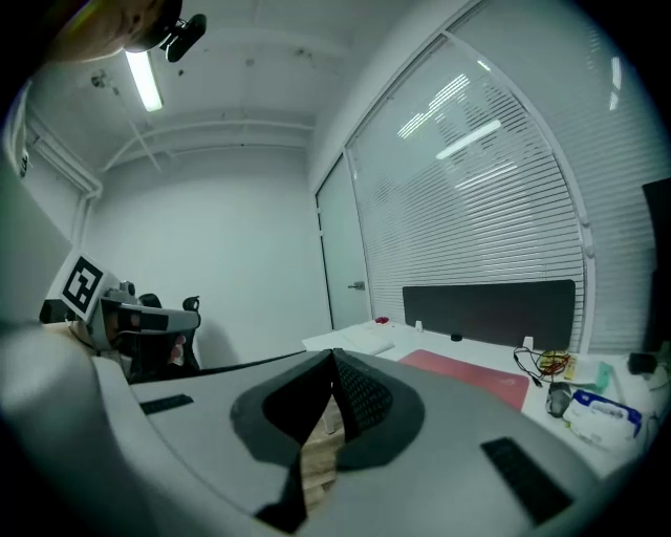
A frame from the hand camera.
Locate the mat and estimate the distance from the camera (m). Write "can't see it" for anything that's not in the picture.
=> (470, 371), 0.35 metres
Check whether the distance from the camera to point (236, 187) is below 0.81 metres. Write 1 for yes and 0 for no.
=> 0
